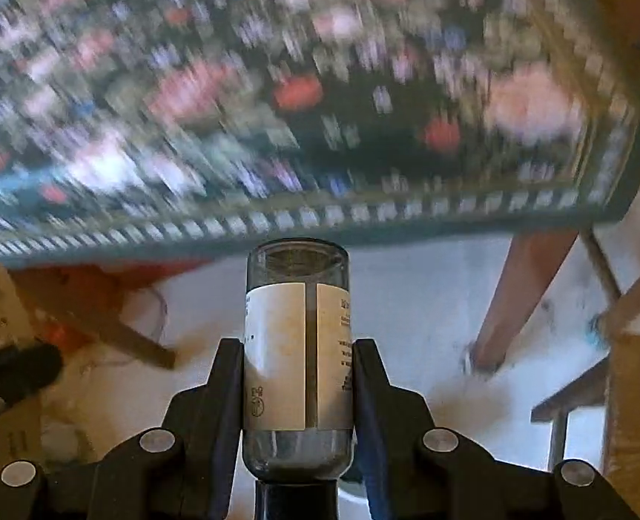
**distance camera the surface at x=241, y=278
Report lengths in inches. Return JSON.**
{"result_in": 41.2}

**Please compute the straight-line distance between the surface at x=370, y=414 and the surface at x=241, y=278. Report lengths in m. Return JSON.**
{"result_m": 0.973}

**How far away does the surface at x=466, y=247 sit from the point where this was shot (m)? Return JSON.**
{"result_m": 0.970}

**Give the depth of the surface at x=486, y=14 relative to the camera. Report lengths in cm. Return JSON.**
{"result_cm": 25.0}

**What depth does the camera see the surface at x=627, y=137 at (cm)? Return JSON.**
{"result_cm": 20.5}

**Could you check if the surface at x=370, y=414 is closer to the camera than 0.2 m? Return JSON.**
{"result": true}

